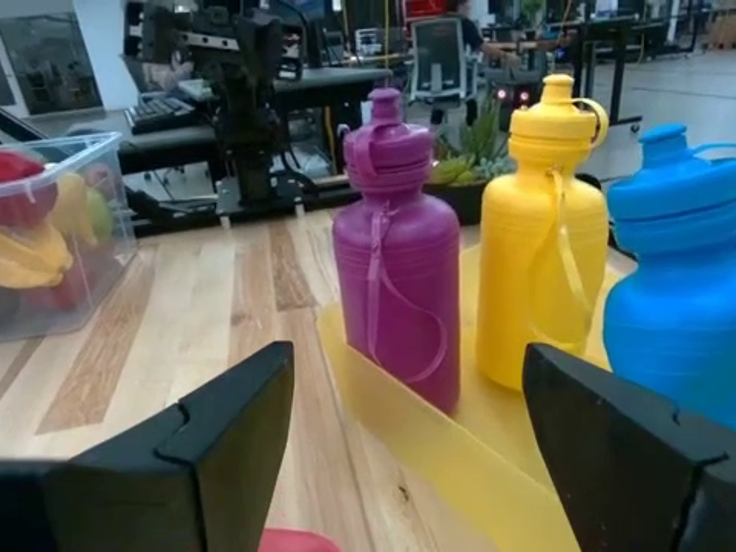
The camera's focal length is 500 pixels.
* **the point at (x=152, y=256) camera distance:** 632 mm
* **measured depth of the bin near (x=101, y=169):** 541 mm
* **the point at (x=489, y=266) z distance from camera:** 317 mm
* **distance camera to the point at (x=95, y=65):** 4497 mm
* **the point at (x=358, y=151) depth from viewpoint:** 255 mm
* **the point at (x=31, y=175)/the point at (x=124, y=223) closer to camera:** the point at (x=31, y=175)
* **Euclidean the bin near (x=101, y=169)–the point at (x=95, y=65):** 4867 mm
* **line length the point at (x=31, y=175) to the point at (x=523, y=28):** 5152 mm
